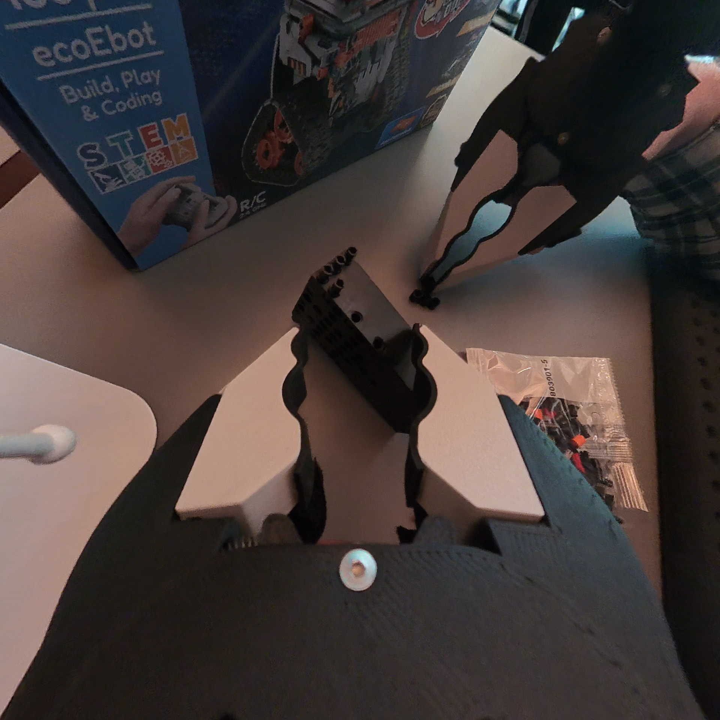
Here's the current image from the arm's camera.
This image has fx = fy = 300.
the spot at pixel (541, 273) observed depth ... 0.281m
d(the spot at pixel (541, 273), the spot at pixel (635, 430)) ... 0.154m
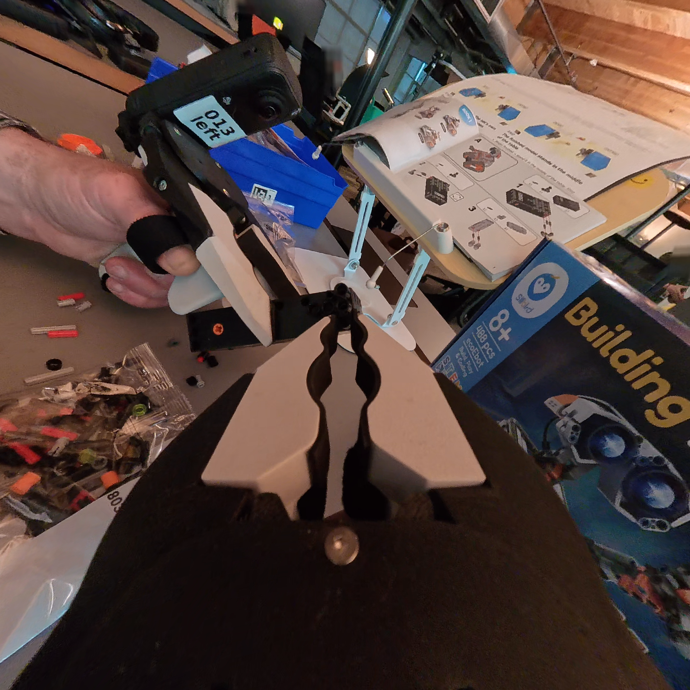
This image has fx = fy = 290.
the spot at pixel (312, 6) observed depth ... 4.877m
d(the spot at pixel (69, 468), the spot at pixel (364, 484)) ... 0.197m
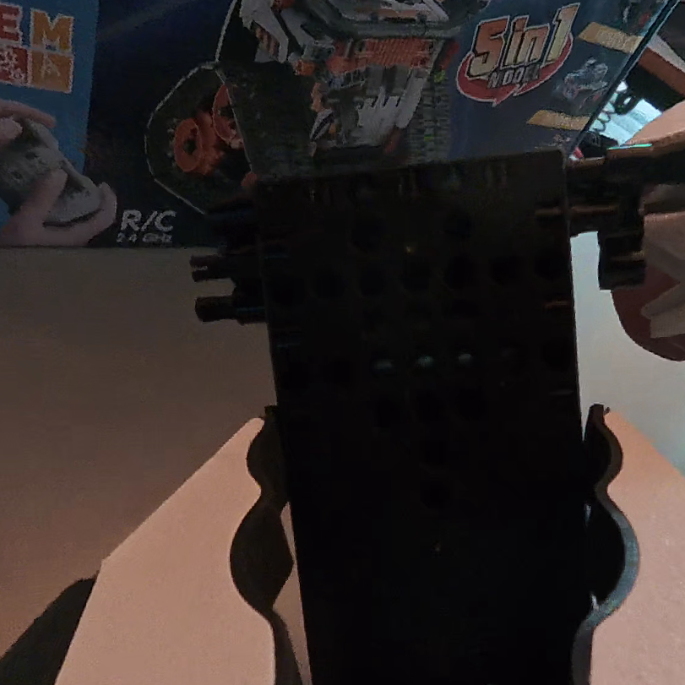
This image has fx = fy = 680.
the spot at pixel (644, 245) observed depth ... 0.140m
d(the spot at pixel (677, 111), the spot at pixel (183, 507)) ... 0.127m
